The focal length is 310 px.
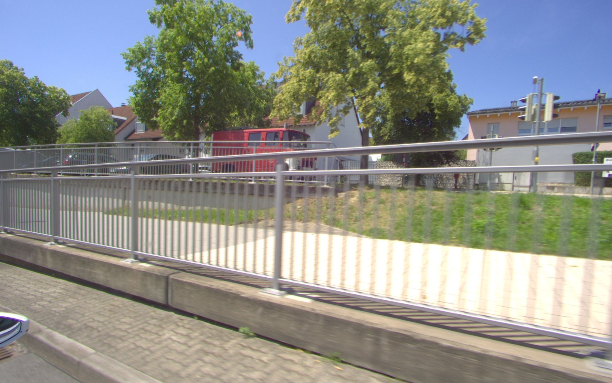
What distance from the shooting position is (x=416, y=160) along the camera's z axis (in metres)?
19.3

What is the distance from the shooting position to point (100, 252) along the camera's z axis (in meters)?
4.87

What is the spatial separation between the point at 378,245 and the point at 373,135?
17.6m

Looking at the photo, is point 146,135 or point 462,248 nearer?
point 462,248

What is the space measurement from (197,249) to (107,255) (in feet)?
4.16

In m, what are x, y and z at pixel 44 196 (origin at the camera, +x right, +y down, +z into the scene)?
(-4.79, -0.01, 5.72)

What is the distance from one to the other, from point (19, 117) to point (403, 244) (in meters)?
26.1

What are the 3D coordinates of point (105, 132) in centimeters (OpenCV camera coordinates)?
(-2809, -868, 4376)

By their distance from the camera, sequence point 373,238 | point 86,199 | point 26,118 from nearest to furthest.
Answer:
point 86,199, point 373,238, point 26,118

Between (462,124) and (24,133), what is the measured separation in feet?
94.6

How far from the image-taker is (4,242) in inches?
247

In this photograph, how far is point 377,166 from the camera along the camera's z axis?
26.8 m

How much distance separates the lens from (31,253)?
5594mm

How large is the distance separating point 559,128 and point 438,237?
2662 cm

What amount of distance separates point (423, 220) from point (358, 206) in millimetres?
1829

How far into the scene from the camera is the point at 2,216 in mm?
6902

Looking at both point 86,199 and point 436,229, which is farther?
point 436,229

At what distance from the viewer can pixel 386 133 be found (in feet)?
65.3

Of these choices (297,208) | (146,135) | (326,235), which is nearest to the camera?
(297,208)

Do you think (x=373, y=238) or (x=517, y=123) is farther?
(x=517, y=123)

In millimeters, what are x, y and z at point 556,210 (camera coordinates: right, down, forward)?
(5467, 279, 6856)

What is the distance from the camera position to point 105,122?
43.9 m

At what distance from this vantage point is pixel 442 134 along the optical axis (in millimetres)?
18433
